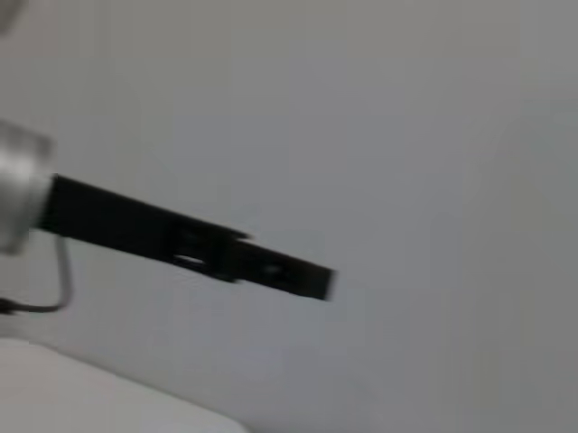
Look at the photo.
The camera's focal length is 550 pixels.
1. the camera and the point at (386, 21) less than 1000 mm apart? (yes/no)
yes
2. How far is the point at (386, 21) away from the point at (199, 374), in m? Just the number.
0.379
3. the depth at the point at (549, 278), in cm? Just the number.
38.5
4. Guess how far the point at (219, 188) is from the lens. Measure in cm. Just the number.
54.0
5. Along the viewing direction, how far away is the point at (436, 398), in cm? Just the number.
42.8
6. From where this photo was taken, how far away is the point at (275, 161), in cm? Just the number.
50.6
